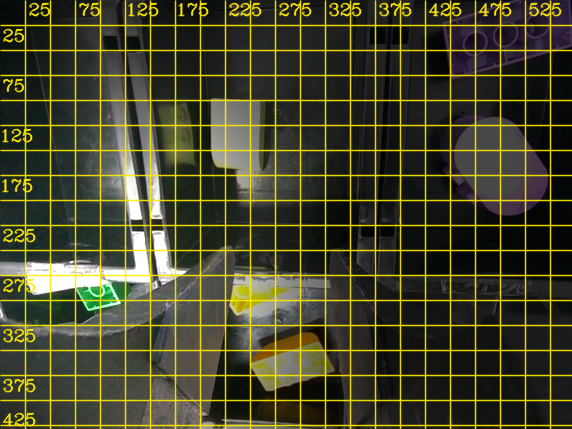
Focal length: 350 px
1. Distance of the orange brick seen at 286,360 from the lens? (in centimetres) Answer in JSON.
{"result_cm": 28.4}
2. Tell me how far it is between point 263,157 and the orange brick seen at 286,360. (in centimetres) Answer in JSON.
{"result_cm": 16.4}
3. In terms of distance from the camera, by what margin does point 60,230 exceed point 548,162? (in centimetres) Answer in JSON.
{"result_cm": 4.6}
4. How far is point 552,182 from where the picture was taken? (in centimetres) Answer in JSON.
{"result_cm": 21.1}
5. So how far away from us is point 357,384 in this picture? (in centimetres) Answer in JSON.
{"result_cm": 8.6}
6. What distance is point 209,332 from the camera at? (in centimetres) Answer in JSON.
{"result_cm": 11.2}
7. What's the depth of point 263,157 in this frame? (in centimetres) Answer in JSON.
{"result_cm": 24.1}
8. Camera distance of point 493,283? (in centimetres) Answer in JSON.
{"result_cm": 17.7}
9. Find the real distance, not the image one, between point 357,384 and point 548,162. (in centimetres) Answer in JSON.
{"result_cm": 20.6}
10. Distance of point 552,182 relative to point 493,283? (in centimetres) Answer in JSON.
{"result_cm": 8.5}
